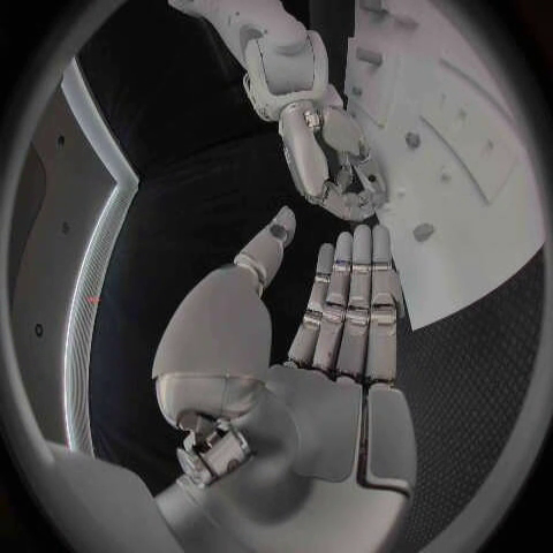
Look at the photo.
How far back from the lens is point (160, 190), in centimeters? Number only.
111.6
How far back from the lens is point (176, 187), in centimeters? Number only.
108.6
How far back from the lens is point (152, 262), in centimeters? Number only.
84.4
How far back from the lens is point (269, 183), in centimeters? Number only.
95.3
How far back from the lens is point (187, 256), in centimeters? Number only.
82.0
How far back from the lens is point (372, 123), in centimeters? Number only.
19.0
